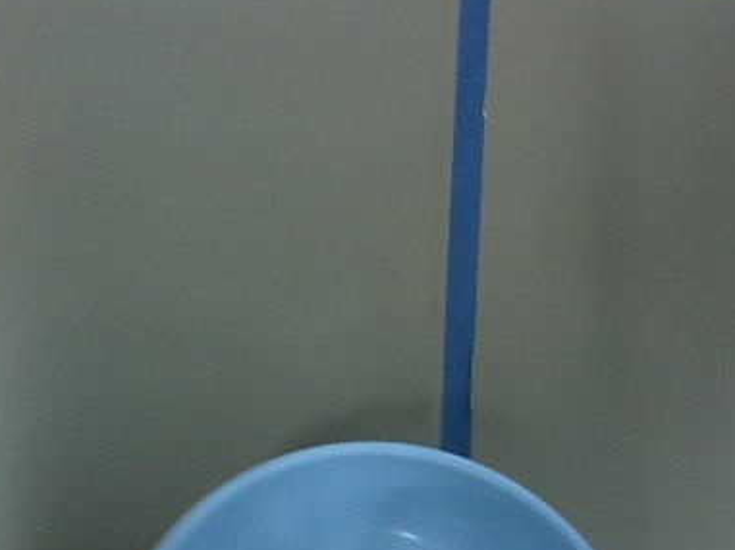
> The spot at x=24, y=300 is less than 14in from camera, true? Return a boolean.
True
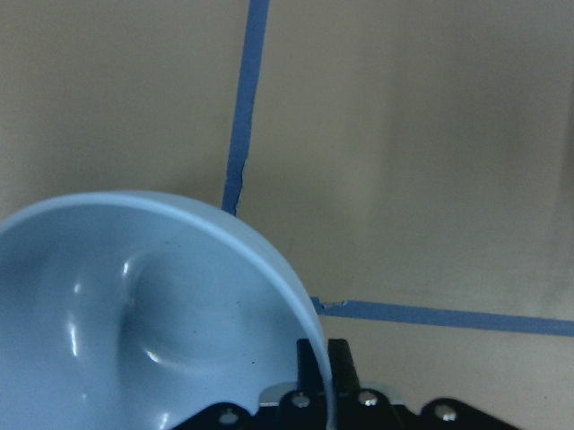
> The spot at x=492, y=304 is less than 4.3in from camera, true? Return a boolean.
False
